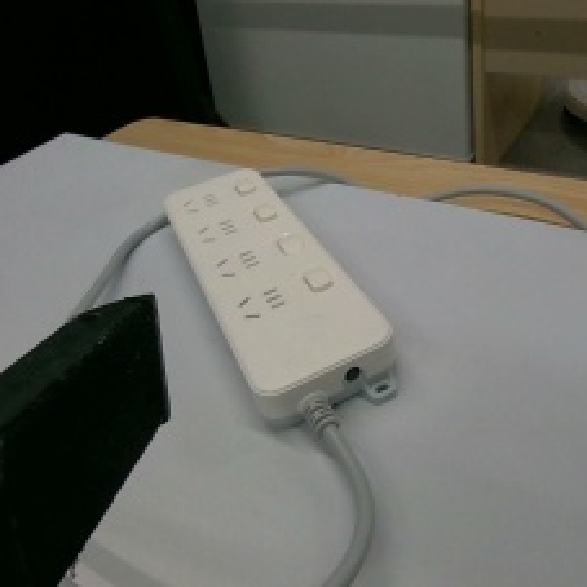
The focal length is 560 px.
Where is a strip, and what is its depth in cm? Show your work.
Pixel: (275, 288)
Opposite edges: (215, 313), (329, 256)
Apparent size = sqrt((329 - 215)**2 + (313 - 256)**2) = 127 px
Real size ~ 6.7 cm
Distance from the camera = focal length * real size / apparent size = 560 * 6.7 / 127 = 29.5 cm
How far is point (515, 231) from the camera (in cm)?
36.2
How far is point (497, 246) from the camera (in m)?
0.35
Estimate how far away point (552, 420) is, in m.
0.25
